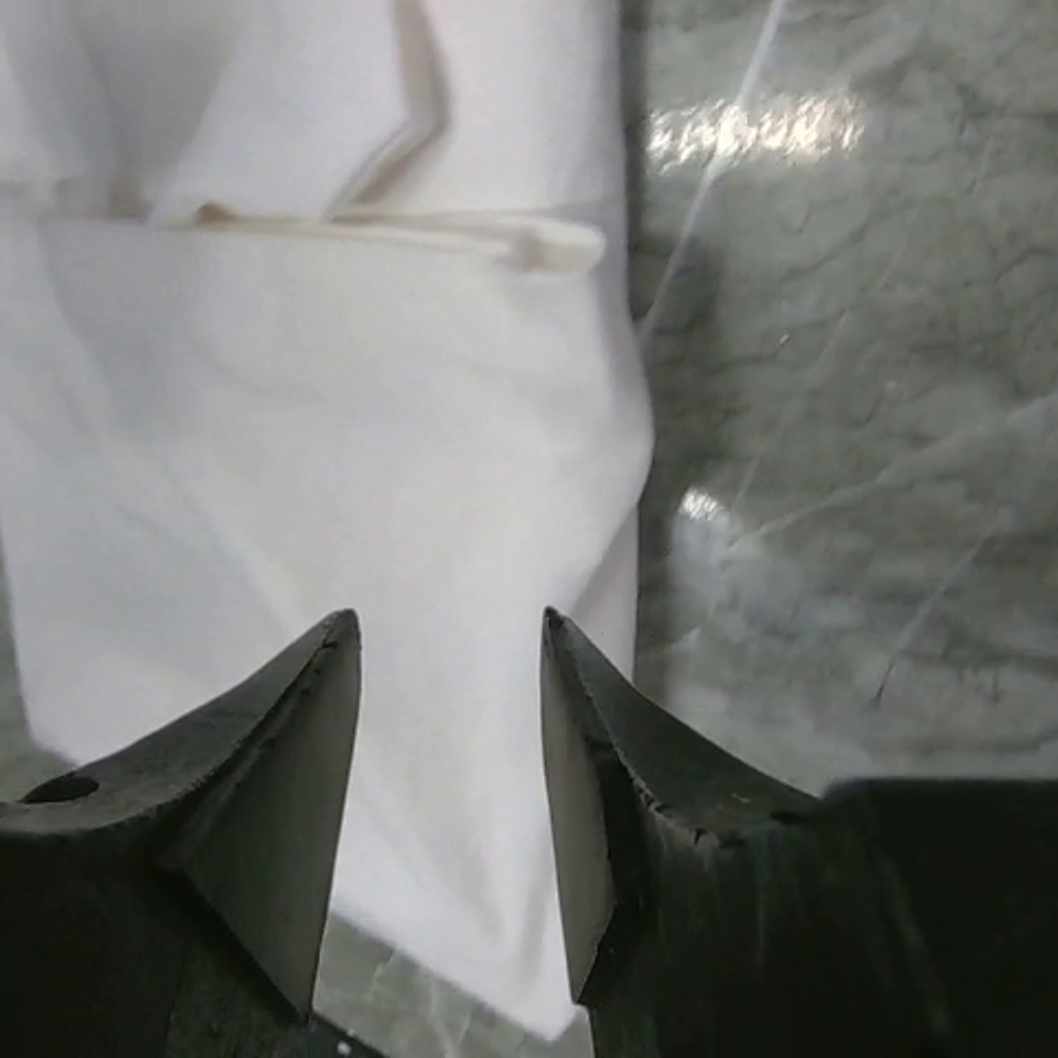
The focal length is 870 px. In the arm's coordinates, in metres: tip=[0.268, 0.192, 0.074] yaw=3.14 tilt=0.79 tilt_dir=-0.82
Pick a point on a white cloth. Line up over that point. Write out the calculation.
White cloth: pixel (360, 395)
Going straight down, the gripper lands at: (582, 551)
Offset right in the picture ≈ -0.062 m
Offset up in the picture ≈ 0.027 m
Picture right, in the arm's axes = (cos(yaw), sin(yaw)) = (cos(3.14), sin(3.14)) = (-1.000, 0.002)
Picture up, in the arm's axes = (-sin(yaw), cos(yaw)) = (-0.002, -1.000)
Move = offset right * picture right + offset up * picture up = -0.062 * (-1.000, 0.002) + 0.027 * (-0.002, -1.000) = (0.062, -0.027) m
Target = tip + move = (0.268, 0.192) + (0.062, -0.027) = (0.330, 0.165) m
Length of the move = sqrt(0.062^2 + (-0.027)^2) = 0.068 m
Already lined up (within 0.02 m)? 0.068 >= 0.02, so no
